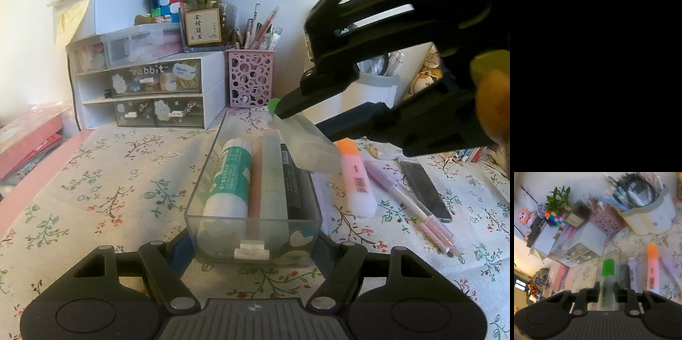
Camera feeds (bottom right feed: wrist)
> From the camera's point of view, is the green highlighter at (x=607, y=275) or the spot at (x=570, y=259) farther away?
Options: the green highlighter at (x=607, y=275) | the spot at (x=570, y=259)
the spot at (x=570, y=259)
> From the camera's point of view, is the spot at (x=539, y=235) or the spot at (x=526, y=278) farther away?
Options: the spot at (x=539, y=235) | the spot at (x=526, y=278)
the spot at (x=526, y=278)
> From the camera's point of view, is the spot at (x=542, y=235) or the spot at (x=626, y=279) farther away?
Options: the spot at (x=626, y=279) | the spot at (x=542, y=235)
the spot at (x=542, y=235)
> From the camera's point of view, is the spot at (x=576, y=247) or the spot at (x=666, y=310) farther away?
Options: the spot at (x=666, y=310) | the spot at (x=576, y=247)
the spot at (x=576, y=247)
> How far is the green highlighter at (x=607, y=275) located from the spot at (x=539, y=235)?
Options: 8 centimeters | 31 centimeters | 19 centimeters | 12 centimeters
31 centimeters
